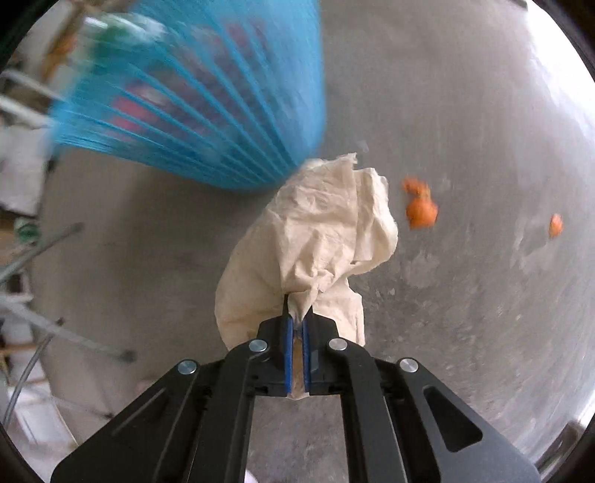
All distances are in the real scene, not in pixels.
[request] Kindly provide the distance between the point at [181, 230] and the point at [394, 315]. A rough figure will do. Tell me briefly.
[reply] Straight line: 24 centimetres.
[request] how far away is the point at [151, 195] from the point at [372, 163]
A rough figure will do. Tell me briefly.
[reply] Around 28 centimetres, point to point.
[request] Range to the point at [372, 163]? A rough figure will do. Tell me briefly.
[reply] Roughly 20 centimetres.
